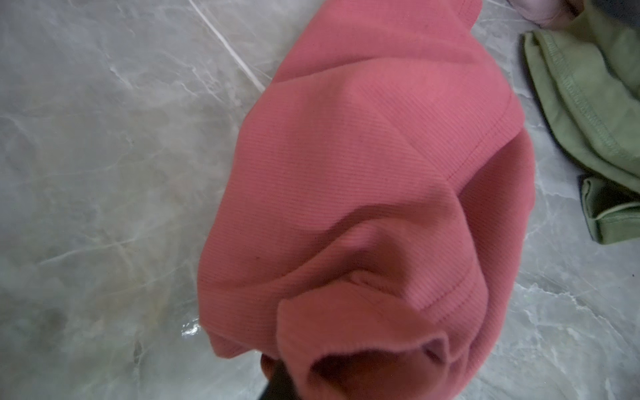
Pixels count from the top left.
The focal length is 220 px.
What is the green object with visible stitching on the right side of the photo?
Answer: It is a piece of green fabric, apparently a garment.
Compute the depth of the spot at 117,244 in camera coordinates. Measure in cm. Just the number.
Answer: 13
What distance is the pink fabric @ 363,173 from the camera at? Measure in cm. Just the number.
Answer: 9
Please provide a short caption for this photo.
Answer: Crumpled clothing on a marbled grey surface
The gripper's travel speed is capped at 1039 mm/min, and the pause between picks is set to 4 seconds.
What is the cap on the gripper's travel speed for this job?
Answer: The gripper's travel speed is capped at 1039 mm/min.
Depth estimate for the spot at 115,339, please. Measure in cm. Just the number.
Answer: 13
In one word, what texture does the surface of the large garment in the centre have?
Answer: Ribbed
